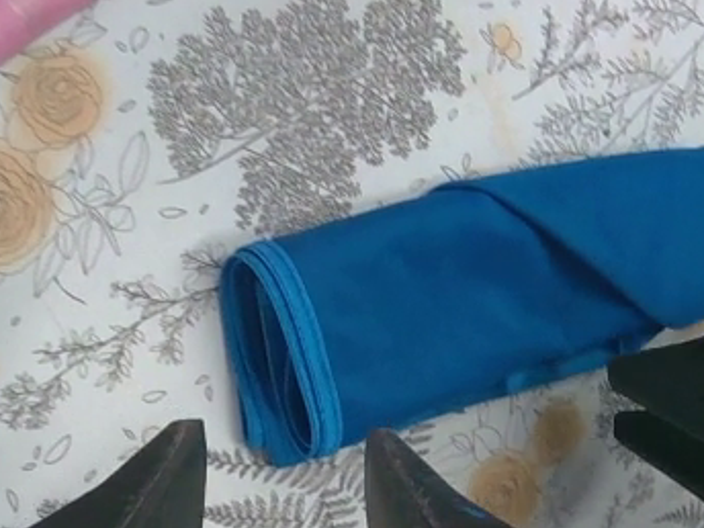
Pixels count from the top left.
### What distance is pixel x=152, y=232 from the camera at?
roughly 0.267 m

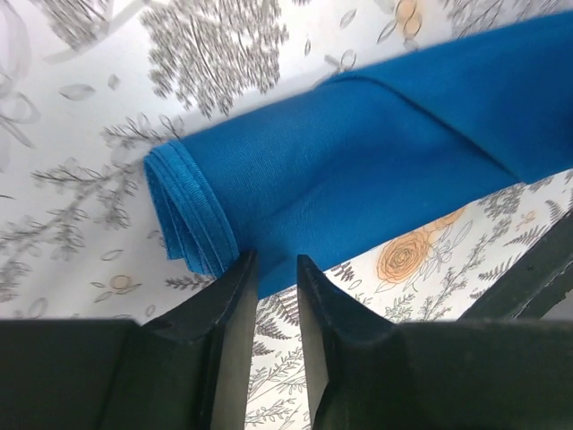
### What distance is pixel x=531, y=302 from the camera at?
roughly 0.328 m

